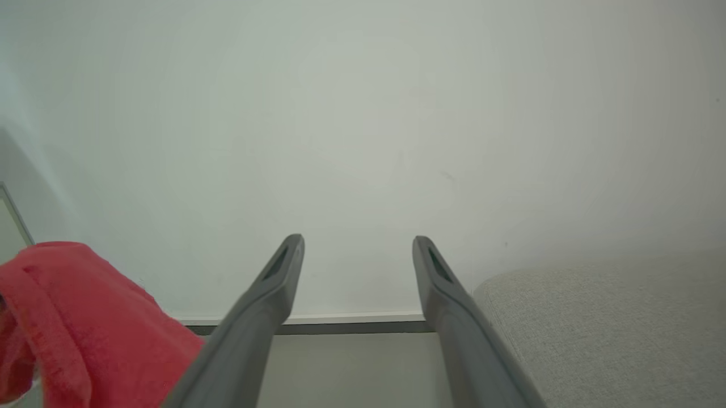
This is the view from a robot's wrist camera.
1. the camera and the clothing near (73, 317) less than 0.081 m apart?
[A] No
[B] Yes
A
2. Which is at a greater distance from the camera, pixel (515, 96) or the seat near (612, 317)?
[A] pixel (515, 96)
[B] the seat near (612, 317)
A
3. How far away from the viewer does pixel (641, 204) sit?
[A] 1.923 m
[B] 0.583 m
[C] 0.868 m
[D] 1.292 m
B
